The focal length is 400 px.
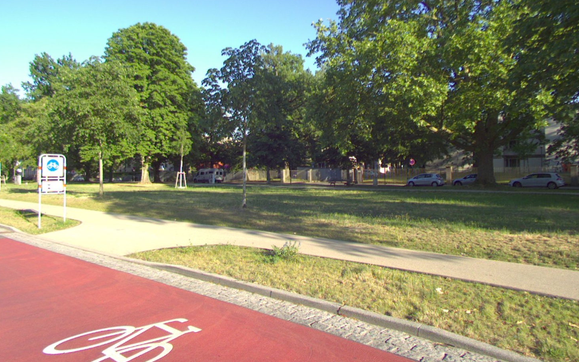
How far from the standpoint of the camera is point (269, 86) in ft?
40.3

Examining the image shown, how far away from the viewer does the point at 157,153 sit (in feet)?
146

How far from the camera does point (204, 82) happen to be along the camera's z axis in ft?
45.6

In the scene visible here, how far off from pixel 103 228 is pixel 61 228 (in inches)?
58.6

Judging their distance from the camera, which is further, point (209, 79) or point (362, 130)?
point (362, 130)

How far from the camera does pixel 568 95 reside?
7.34m

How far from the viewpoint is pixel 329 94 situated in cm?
2835

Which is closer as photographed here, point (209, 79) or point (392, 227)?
point (392, 227)

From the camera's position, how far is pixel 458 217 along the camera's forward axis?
38.2 feet

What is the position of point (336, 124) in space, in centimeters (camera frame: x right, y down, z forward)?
(321, -375, 2729)

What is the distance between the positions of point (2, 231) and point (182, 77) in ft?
123

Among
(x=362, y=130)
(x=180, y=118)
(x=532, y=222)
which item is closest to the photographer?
(x=532, y=222)

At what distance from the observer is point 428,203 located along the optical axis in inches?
647

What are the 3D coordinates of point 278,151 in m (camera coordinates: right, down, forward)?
(-1.27, -3.14, 43.32)

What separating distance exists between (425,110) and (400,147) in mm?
35086

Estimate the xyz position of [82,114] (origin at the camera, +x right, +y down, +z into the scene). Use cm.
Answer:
(-960, -297, 1773)

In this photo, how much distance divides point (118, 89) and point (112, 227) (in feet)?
34.1

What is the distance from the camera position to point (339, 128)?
1113 inches

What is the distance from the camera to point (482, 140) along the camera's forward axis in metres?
29.0

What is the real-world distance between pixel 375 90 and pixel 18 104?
227 ft

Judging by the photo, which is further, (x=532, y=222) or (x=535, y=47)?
(x=532, y=222)

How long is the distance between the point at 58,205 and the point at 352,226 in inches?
631

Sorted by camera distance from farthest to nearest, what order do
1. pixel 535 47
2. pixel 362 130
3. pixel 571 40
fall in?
1. pixel 362 130
2. pixel 535 47
3. pixel 571 40
